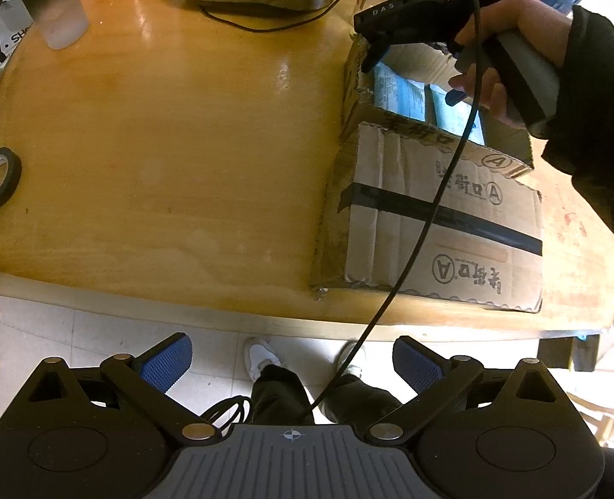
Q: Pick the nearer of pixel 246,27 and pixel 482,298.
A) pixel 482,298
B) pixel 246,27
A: A)
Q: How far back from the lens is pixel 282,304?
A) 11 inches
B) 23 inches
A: A)
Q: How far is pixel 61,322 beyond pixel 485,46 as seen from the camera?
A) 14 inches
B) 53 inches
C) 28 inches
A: C)
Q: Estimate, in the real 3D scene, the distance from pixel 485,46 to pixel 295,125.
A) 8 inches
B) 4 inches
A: A)
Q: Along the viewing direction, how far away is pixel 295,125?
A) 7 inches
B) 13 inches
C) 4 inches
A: B)
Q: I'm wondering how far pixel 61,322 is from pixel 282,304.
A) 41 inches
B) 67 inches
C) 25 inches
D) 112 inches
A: A)
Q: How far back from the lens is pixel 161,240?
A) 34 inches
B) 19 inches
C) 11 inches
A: C)
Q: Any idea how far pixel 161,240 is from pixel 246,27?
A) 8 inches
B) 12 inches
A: B)
